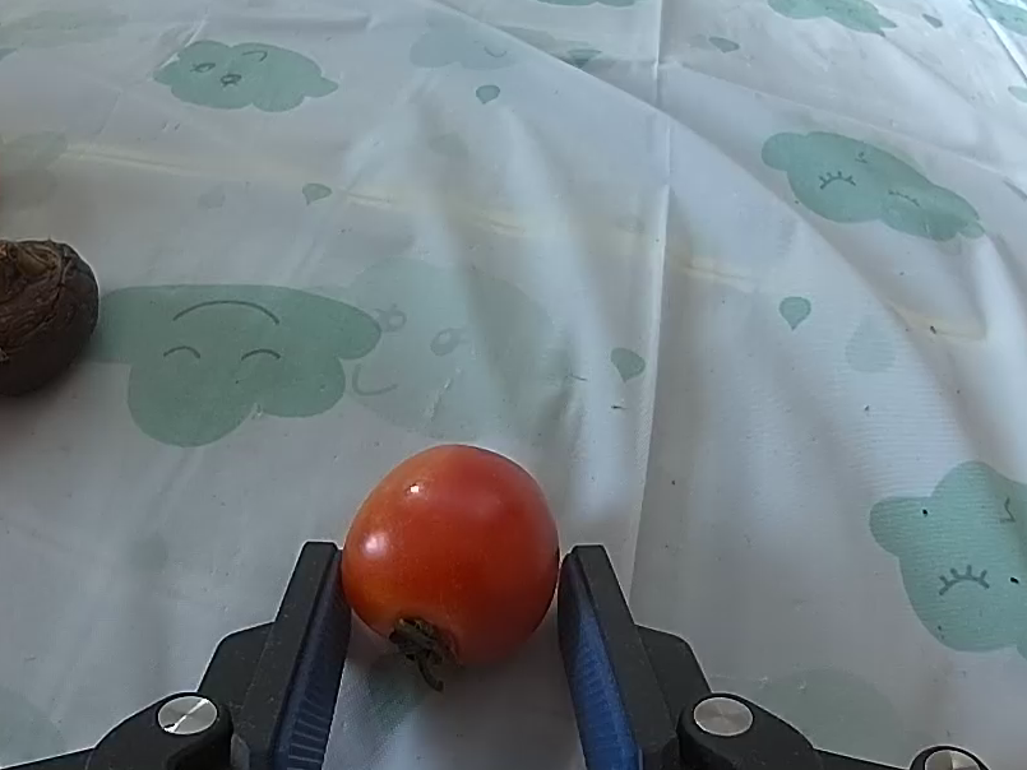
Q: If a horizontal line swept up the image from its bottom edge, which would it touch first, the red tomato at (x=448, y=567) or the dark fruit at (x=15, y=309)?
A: the red tomato
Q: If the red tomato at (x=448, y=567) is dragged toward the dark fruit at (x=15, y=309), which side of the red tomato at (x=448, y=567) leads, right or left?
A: left
